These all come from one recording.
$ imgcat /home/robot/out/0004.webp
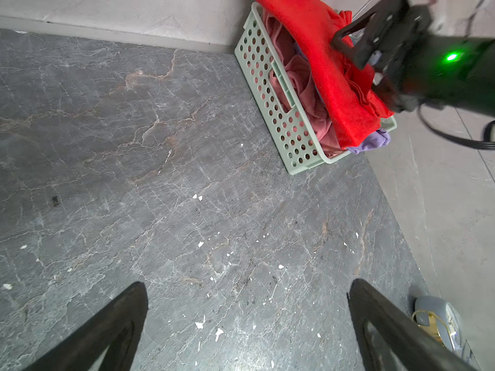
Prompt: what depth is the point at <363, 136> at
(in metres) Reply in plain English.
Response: The distance from the camera to the point at <363, 136> is 0.262 metres.

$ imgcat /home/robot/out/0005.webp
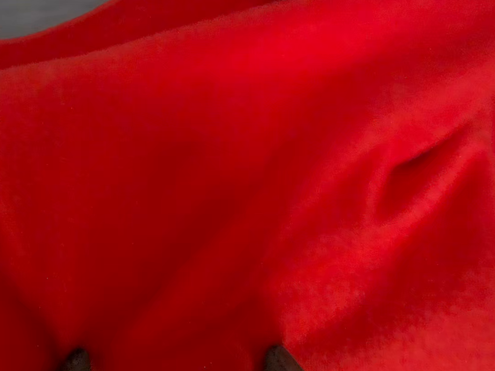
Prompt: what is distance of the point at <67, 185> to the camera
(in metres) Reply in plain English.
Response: The point at <67, 185> appears at a camera distance of 0.072 metres.

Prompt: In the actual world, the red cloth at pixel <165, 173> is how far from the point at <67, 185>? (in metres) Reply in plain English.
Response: Taking depth into account, the red cloth at pixel <165, 173> and the point at <67, 185> are 0.026 metres apart.

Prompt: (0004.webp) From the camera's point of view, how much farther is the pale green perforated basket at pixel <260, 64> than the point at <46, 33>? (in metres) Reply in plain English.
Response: Measured from the camera, the pale green perforated basket at pixel <260, 64> sits behind the point at <46, 33> by 0.105 metres.

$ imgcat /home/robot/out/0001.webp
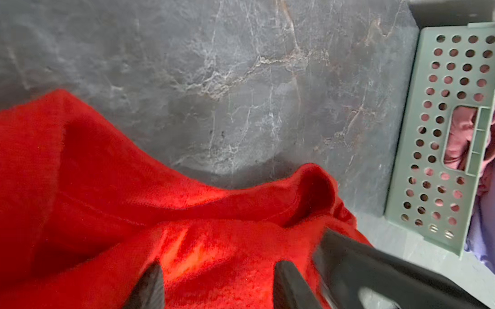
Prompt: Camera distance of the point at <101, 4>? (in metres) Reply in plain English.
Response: From the lens, the point at <101, 4> is about 0.069 metres away.

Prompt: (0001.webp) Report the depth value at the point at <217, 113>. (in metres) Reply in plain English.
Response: The point at <217, 113> lies at roughly 0.114 metres from the camera.

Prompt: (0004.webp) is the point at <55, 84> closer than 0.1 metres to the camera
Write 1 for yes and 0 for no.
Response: 0

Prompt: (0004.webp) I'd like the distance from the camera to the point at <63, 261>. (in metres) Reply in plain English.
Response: The camera is separated from the point at <63, 261> by 0.181 metres.

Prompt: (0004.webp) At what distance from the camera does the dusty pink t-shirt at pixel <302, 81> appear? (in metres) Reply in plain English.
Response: The depth of the dusty pink t-shirt at pixel <302, 81> is 0.304 metres.

